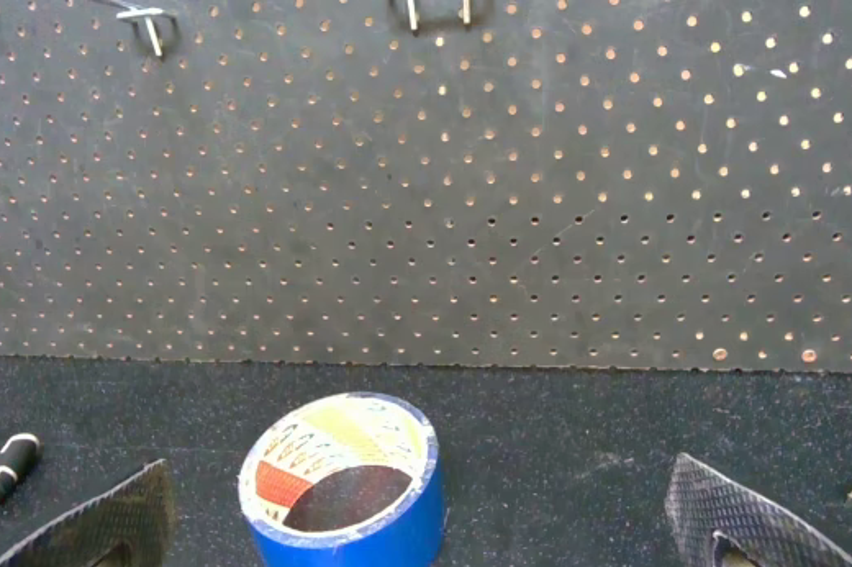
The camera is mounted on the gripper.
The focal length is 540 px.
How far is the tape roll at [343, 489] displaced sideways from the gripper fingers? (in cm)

4.4 centimetres to the left.

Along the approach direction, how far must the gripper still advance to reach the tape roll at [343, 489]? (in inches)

5.1 inches.

